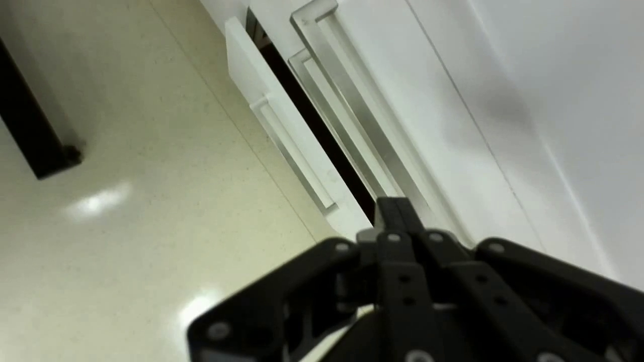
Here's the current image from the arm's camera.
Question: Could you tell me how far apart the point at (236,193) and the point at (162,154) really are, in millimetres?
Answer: approx. 212 millimetres

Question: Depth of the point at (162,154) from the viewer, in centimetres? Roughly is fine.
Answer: approx. 95 centimetres

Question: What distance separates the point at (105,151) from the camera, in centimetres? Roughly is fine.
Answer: approx. 91 centimetres

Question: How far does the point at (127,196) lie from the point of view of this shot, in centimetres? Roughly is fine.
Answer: approx. 93 centimetres

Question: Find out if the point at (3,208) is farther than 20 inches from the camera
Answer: yes

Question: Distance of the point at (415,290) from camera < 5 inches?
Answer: yes

